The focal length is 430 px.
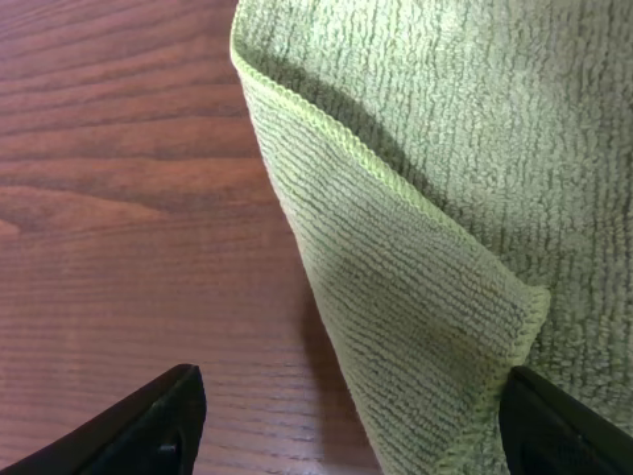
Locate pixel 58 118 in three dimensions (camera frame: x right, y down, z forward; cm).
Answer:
(-11.0, -5.1, 19.1)

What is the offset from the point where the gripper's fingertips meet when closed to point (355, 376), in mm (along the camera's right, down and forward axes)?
(4, 2, 16)

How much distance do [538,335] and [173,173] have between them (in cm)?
13.2

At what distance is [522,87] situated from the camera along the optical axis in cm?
11.7

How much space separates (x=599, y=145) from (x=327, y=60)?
3.39 inches

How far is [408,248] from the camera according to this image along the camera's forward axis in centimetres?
11.0

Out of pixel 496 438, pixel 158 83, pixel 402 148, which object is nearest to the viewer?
pixel 496 438

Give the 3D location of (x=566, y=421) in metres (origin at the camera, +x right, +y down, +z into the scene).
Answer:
(0.041, 0.030, 0.066)

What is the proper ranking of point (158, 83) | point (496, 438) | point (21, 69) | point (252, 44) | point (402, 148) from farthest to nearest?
1. point (21, 69)
2. point (158, 83)
3. point (252, 44)
4. point (402, 148)
5. point (496, 438)

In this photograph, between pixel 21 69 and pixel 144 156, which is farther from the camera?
pixel 21 69

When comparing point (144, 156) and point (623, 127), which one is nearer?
point (623, 127)

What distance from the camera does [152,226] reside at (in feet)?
0.53

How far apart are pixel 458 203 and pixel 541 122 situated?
1.26 inches

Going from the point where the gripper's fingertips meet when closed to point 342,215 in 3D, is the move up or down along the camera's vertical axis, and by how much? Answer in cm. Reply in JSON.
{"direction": "up", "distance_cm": 4.0}

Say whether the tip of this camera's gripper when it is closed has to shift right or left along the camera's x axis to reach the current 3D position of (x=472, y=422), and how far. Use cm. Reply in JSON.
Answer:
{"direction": "right", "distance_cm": 3.1}

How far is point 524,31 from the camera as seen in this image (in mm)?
119

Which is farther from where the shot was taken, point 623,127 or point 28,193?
point 28,193

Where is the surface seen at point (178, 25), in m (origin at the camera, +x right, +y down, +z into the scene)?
(-0.054, -0.084, 0.174)

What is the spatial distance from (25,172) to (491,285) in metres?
0.20

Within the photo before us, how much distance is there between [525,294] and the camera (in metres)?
0.10

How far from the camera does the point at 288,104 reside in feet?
0.43

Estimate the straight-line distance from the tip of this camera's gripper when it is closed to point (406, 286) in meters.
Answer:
0.03

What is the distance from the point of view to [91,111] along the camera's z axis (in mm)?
184

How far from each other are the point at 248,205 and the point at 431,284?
2.72 inches

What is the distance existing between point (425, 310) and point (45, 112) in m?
0.19

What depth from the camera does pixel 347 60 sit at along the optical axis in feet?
0.46

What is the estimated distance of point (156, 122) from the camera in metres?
0.17
